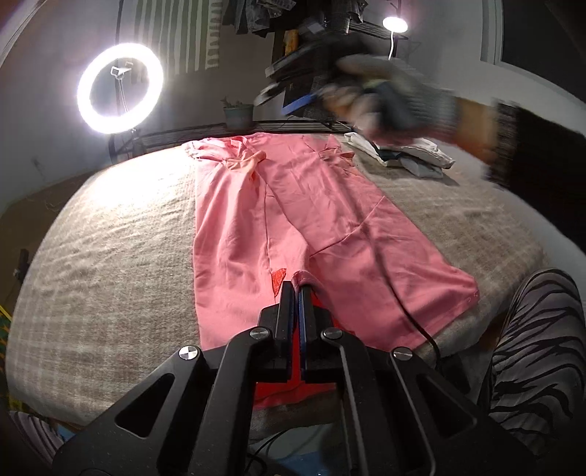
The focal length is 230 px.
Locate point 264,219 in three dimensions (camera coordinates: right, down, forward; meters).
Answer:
(-0.035, -0.018, 0.295)

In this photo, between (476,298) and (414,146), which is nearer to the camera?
(476,298)

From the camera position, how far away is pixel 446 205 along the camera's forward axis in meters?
0.384

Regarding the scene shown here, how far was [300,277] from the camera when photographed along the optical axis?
130 millimetres

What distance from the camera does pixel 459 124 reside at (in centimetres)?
15.6

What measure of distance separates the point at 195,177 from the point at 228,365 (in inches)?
15.79

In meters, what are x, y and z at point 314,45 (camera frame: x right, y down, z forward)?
(0.023, -0.187, 0.168)

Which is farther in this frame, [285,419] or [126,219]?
[126,219]

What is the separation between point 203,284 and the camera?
225 mm

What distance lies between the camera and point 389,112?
18.0 cm

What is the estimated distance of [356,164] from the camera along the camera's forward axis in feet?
1.578

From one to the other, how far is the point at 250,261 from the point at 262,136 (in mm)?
434

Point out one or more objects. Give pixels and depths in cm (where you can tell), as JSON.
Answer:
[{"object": "ring light", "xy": [120, 88]}, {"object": "grey blanket", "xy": [110, 238], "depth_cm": 26.3}, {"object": "pink shirt", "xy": [293, 220]}, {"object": "potted plant", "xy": [238, 114], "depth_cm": 89.6}]

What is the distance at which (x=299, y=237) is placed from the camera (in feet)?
0.827

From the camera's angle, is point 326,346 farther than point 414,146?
No

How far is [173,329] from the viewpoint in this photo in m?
0.181

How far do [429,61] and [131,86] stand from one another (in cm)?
161.6

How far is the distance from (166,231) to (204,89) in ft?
3.410
